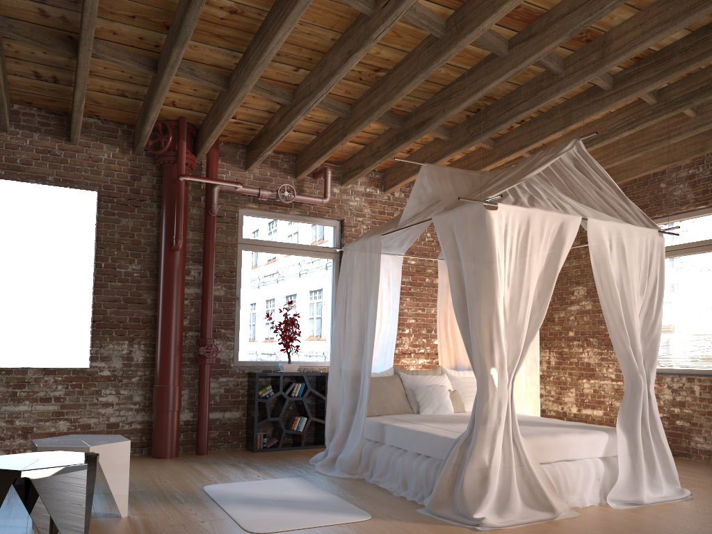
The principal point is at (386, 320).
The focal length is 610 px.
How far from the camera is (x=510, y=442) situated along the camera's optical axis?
4.04m

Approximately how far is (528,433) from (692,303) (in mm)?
3239

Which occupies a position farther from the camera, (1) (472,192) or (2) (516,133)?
(2) (516,133)

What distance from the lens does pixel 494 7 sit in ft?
13.1

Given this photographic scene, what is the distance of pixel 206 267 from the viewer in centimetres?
639

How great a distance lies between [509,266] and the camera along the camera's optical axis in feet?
13.7

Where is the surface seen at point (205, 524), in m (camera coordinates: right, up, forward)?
(-1.12, -1.27, 3.80)

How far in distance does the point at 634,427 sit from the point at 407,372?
2.32 m

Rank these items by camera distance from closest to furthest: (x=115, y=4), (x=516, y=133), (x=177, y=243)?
(x=115, y=4)
(x=177, y=243)
(x=516, y=133)

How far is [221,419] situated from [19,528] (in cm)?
302

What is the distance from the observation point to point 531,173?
14.1ft

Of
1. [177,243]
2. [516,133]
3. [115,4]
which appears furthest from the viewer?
[516,133]

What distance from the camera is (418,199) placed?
5.30 meters

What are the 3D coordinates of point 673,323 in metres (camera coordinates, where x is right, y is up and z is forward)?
(3.21, -0.04, 6.86)

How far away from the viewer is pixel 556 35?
4313mm

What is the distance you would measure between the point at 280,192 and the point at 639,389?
13.4ft

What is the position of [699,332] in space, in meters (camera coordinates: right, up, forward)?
(3.36, -0.13, 6.59)

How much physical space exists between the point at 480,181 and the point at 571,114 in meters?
1.50

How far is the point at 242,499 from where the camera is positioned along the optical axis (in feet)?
14.5

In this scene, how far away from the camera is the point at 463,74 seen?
5.29 m

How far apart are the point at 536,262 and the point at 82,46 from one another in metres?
3.53

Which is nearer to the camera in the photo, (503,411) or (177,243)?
(503,411)

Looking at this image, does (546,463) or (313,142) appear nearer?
(546,463)
